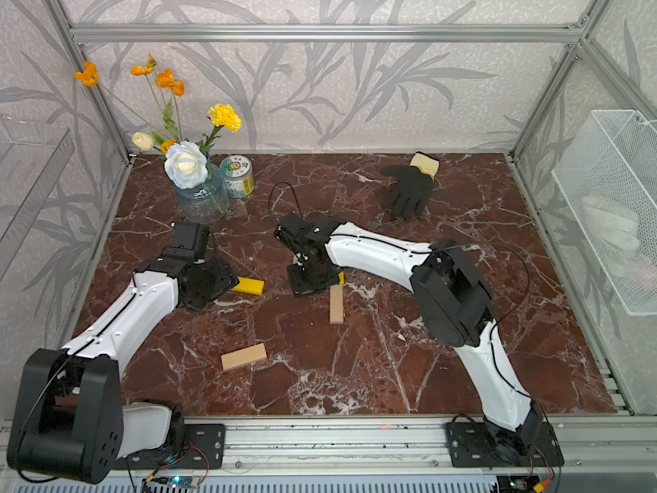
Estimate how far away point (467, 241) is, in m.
1.05
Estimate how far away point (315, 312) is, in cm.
92.2
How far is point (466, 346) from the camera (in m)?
0.57
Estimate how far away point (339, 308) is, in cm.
91.4
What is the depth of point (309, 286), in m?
0.85
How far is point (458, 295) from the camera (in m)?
0.58
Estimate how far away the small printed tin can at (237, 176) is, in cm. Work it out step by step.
Edge pixels: (237, 153), (237, 199)
Real span ≈ 12.3 cm
Span in pixels = 199 - 153 = 46 px
Focal length ≈ 410 px
Depth = focal length × real span / span in pixels = 410 × 12.3 / 46 = 109.6 cm
